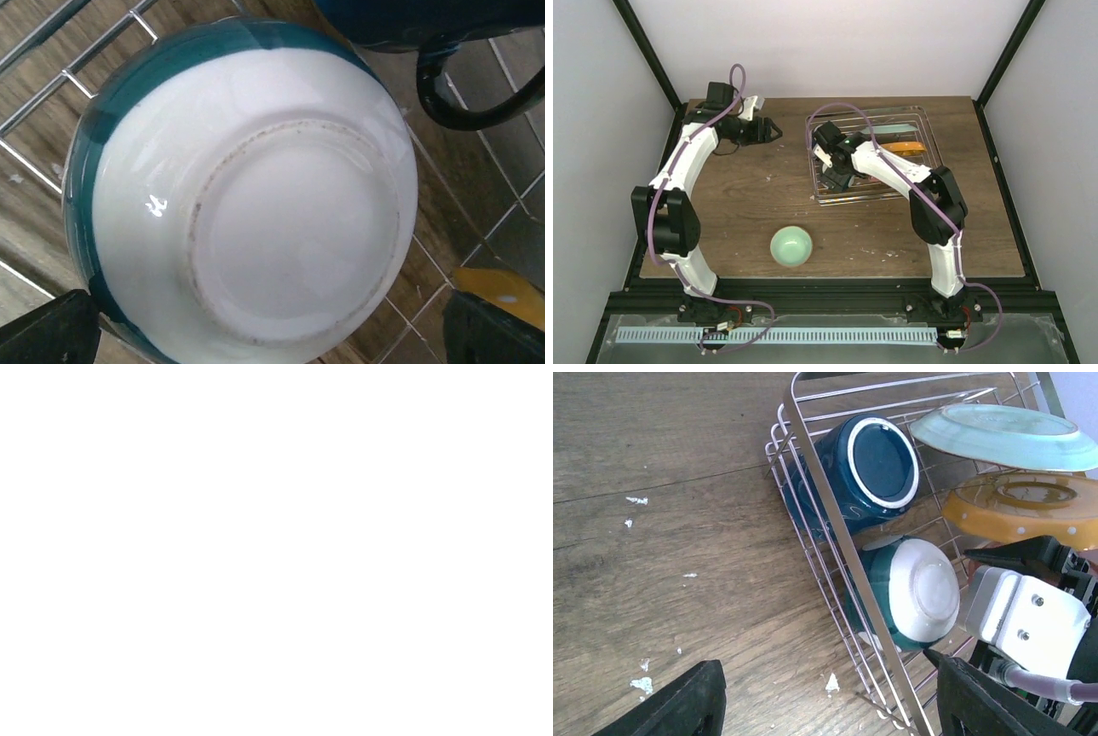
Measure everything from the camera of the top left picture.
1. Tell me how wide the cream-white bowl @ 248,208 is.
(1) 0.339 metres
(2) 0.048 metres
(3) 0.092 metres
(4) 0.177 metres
(3) 0.092 metres
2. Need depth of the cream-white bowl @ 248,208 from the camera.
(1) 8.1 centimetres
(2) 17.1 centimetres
(1) 8.1 centimetres
